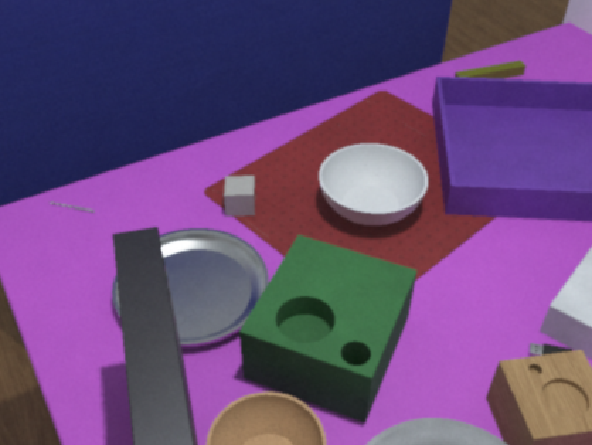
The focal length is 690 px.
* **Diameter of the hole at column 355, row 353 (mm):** 25 mm
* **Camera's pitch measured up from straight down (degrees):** 47°
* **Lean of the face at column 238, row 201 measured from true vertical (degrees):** 2°
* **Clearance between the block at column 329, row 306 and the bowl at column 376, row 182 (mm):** 81 mm
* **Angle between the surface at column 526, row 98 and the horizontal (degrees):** 90°
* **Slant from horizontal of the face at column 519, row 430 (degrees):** 90°
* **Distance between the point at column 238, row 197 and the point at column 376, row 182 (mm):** 169 mm
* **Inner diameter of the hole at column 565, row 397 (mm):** 37 mm
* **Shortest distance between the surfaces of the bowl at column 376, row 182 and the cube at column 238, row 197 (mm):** 74 mm
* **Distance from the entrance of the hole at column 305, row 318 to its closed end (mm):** 26 mm
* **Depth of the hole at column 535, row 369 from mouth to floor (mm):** 8 mm
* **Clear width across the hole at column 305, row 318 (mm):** 52 mm
